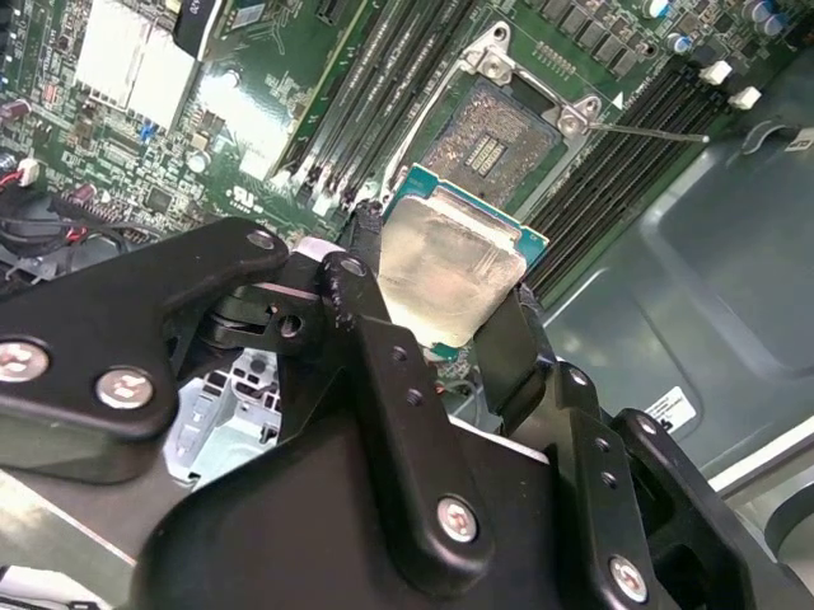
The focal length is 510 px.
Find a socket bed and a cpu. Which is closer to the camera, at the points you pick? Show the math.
Socket bed: pixel (503, 134), depth ≈ 24.4 cm
Cpu: pixel (452, 261), depth ≈ 14.2 cm
Compare the depths: 14.2 < 24.4
Closer: cpu
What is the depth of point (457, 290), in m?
0.148
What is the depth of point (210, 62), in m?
0.230
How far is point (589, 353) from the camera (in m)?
0.260
